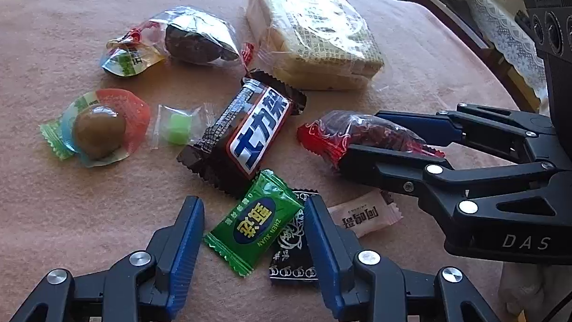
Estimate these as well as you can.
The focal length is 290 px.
- open gripper how much for the green candy packet? In cm, please. Leave out the unit.
= 2.2
- Distance from the round brown sweet at column 98, row 130 to the green candy packet at column 254, row 223? In cm, please. Leave out the unit.
= 8.3
